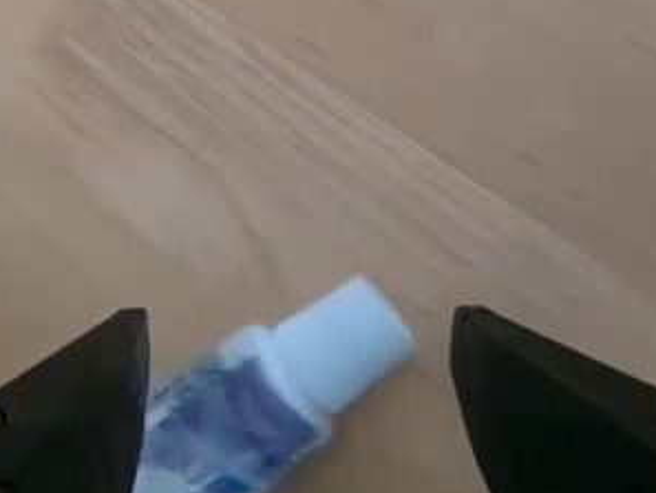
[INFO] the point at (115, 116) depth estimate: 5.7 inches
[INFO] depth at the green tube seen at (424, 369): green tube not visible
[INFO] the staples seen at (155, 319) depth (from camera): not in this picture
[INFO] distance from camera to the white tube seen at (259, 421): 4.4 inches
